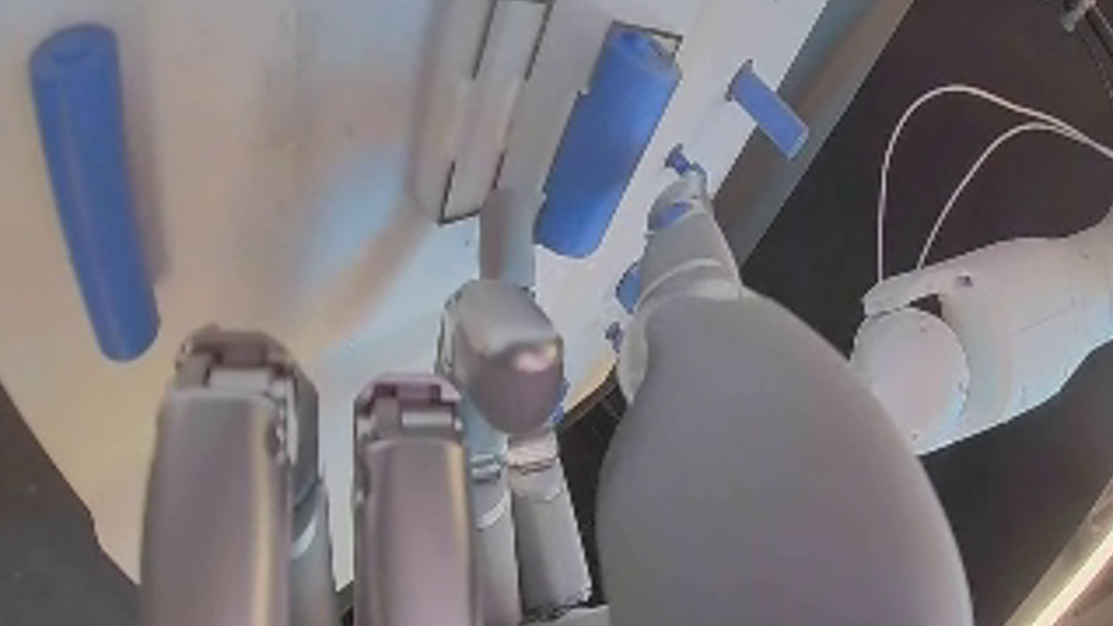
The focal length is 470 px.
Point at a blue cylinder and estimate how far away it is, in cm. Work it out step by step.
Pixel: (607, 138)
Edge pixels: (568, 126), (638, 158)
Span in pixels = √((638 − 568)² + (158 − 126)²) = 77 px
Physical span ≈ 2.2 cm
Distance from the camera = focal length × physical span ÷ span in pixels = 470 × 2.2 ÷ 77 = 13.4 cm
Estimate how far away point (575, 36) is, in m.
0.112
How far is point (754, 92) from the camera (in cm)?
21.6
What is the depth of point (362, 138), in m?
0.099
